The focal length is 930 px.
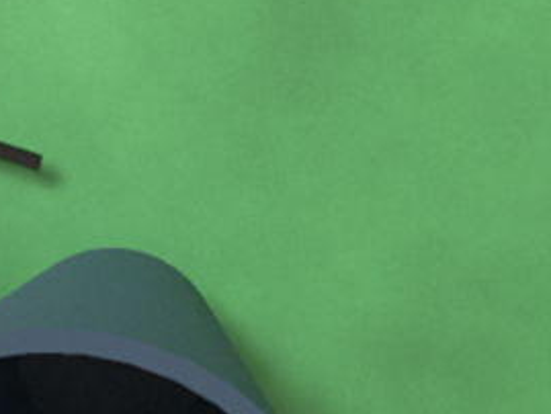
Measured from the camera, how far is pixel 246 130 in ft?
0.716

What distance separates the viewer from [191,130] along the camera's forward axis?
0.217m

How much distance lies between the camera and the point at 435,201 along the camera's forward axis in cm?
22.5

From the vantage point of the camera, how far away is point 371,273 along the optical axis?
0.226 m

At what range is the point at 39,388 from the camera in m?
0.218
